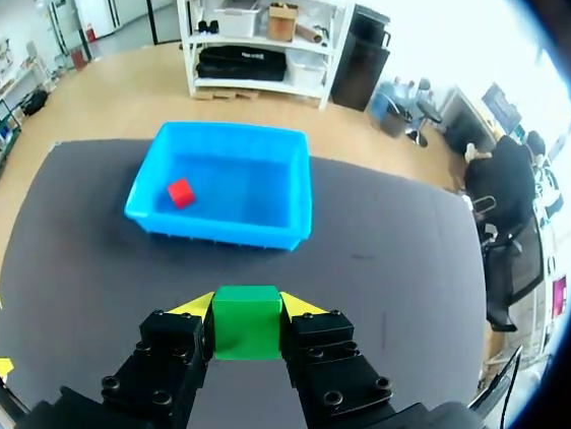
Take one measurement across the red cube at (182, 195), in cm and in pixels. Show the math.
True size ≈ 3.7 cm
Endpoints: (175, 182), (187, 205)
Apparent size = sqrt((187 - 175)^2 + (205 - 182)^2) = 26 px
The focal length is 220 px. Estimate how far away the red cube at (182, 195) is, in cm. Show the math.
Distance = focal length * true size / apparent size = 220 * 3.7 / 26 = 31.3 cm
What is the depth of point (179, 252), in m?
0.290
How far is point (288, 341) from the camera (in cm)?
8.3
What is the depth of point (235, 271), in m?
0.281
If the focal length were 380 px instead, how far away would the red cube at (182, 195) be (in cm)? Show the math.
Distance = focal length * true size / apparent size = 380 * 3.7 / 26 = 54.1 cm
